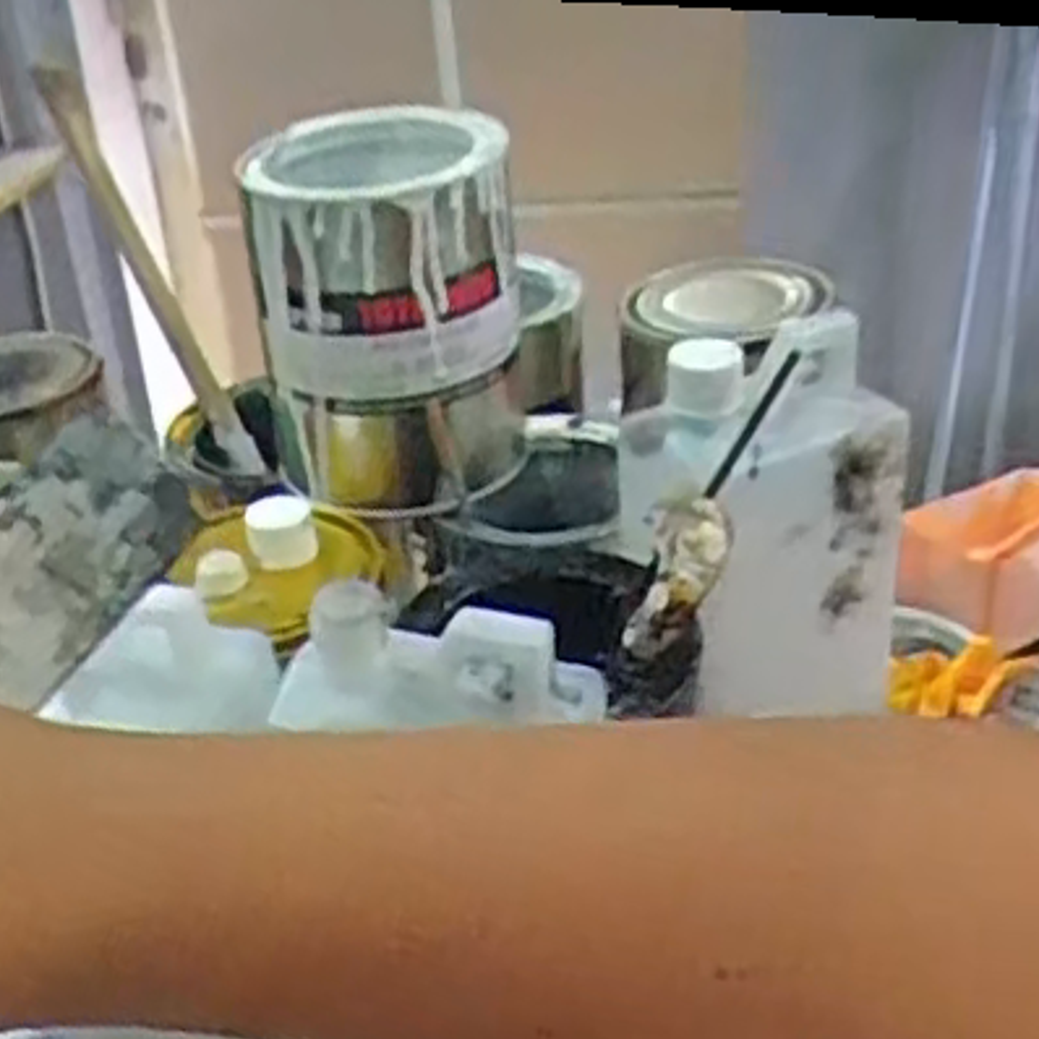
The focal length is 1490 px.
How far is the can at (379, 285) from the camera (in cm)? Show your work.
Endpoints: (379, 106), (379, 513)
Physical size ≈ 16.8 cm
Size in pixels = 513 - 106 = 407 px
Distance from the camera = focal length · physical size / size in pixels = 1490 · 16.8 / 407 = 61.5 cm
